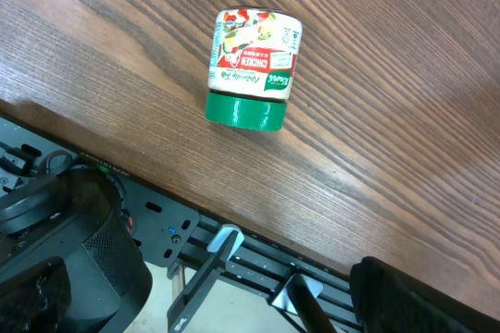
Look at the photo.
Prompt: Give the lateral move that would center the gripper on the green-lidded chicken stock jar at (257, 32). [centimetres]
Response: right: 3.0 centimetres

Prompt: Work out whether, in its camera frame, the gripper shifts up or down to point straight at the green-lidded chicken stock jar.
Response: up

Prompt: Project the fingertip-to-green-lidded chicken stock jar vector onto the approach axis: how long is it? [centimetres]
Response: 15.5 centimetres

